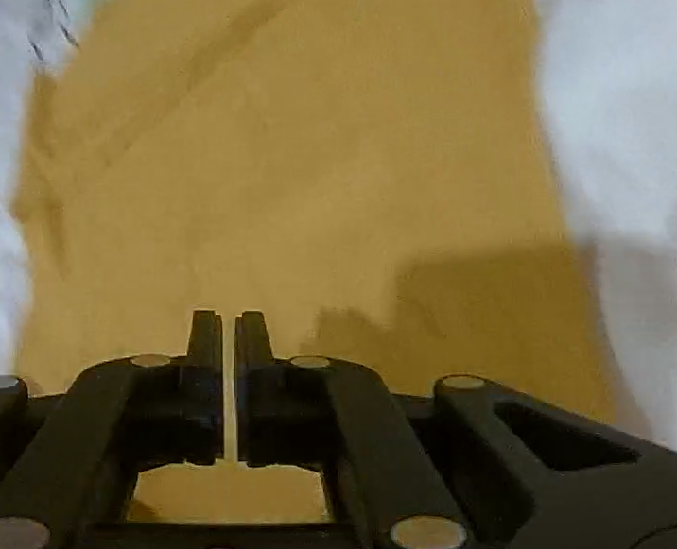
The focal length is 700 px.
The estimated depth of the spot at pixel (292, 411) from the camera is 3.9 inches.
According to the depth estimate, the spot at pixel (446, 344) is 8.5 inches from the camera.
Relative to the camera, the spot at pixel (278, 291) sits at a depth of 10.9 inches.
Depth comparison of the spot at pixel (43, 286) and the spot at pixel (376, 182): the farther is the spot at pixel (43, 286).
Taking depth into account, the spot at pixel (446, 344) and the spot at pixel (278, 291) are 3.3 inches apart.
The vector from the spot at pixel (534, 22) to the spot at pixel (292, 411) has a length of 7.1 inches.
